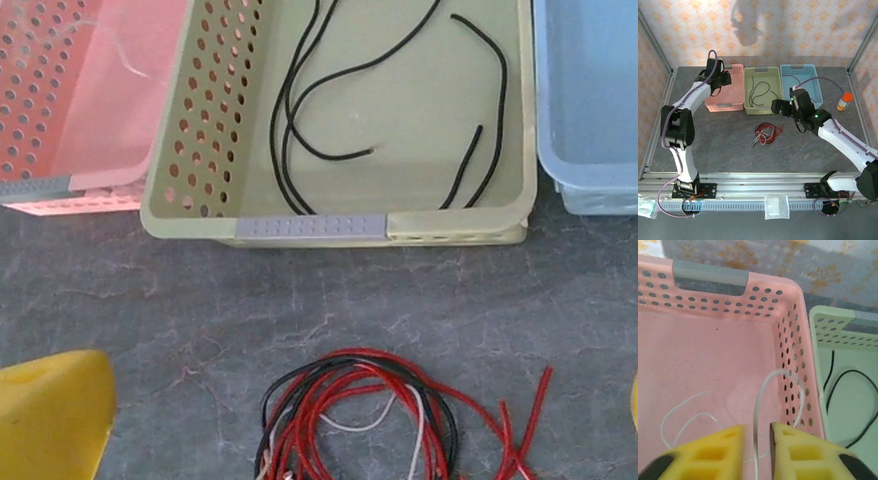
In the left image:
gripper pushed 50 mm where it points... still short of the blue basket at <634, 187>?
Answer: yes
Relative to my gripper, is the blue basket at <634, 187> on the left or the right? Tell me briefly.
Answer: Right!
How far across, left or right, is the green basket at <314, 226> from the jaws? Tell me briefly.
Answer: Looks like 27 mm to the left.
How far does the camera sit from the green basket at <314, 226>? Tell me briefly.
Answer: 243 mm or so.
